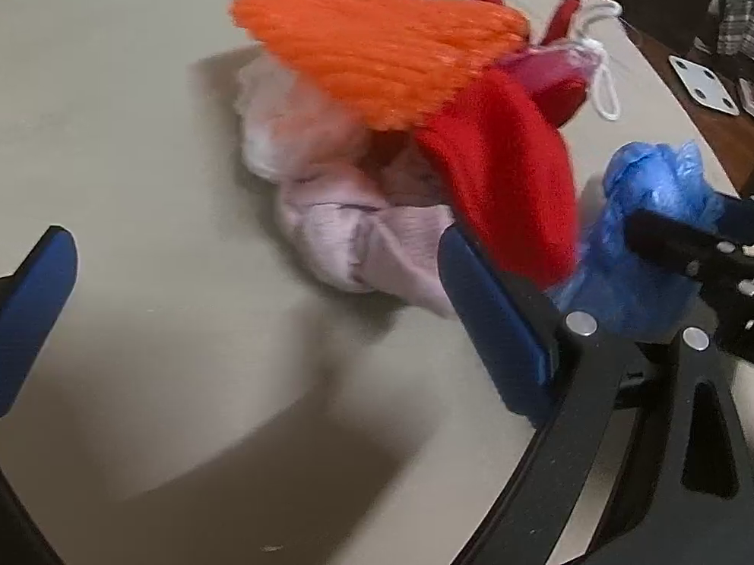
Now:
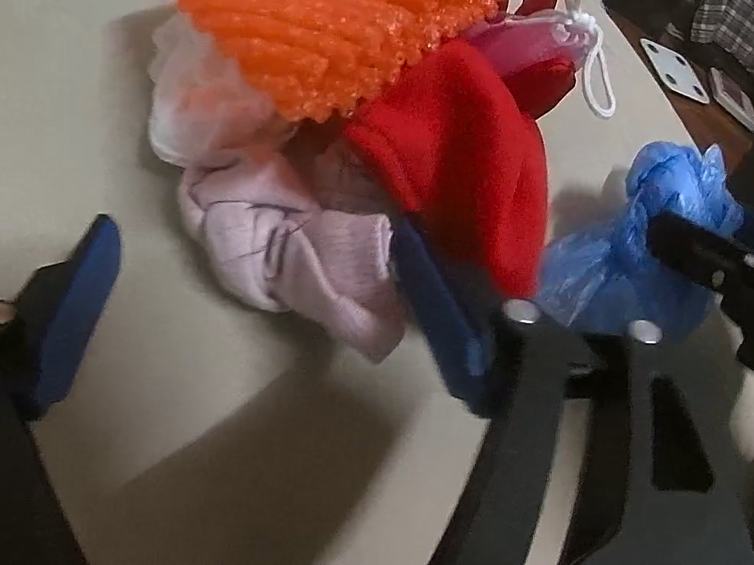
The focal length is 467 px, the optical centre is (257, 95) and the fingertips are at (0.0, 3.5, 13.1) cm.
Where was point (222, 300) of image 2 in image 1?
[313, 288]
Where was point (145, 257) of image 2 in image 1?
[246, 259]
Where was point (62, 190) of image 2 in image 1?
[171, 206]
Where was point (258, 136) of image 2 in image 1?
[338, 153]
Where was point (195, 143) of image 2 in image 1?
[288, 161]
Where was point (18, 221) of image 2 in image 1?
[133, 232]
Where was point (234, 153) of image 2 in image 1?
[320, 166]
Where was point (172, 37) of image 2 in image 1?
[255, 76]
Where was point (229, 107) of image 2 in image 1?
[314, 131]
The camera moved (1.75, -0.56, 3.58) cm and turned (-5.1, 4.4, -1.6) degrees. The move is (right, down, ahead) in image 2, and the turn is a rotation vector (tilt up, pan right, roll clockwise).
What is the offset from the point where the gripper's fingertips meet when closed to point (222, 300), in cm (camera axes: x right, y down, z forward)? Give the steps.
In image 1: (313, 288)
Lens distortion: small
Without the rotation = (313, 288) rotated by (5.1, -4.4, 1.6) degrees = (271, 241)
Shift in y = 241 - 300 = -59 px
Pixels from centre = 241 - 95 = 146 px
Depth = (focal length × move down - pixels from centre × move ahead) / shift = (467 × (-0.56) - 146 × 3.58) / (-59) = (-261.52 - 522.68) / (-59) = -784.2 / (-59) = 13.3 cm
Right of the camera ≈ -1.1 cm
Down from the camera ≈ 6.3 cm
From the fingertips = (right, down, depth) - fingertips = (-1.1, 6.3, 13.3) - (0.0, 3.5, 13.1) = (-1.1, 2.8, 0.2) cm
Is that point where the fingertips would close? no
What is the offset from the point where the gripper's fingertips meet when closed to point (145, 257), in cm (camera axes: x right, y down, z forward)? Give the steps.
In image 1: (246, 259)
Lens distortion: too large to triangulate
Depth by eye ≈ 14.2 cm
Right of the camera ≈ -3.6 cm
Down from the camera ≈ 5.3 cm
From the fingertips = (right, down, depth) - fingertips = (-3.6, 5.3, 14.2) - (0.0, 3.5, 13.1) = (-3.6, 1.8, 1.1) cm
Is that point where the fingertips would close? no
